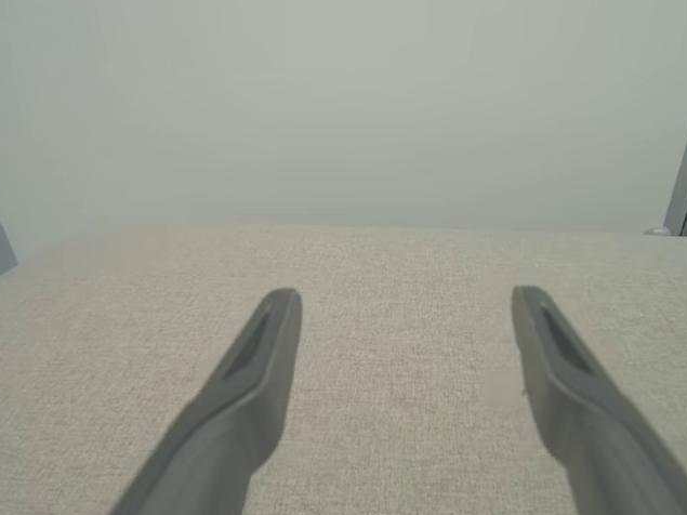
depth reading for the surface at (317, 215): 72.1 centimetres
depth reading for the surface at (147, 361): 30.3 centimetres
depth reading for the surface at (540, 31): 56.2 centimetres
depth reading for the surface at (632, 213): 66.5 centimetres
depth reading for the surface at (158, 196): 73.5 centimetres
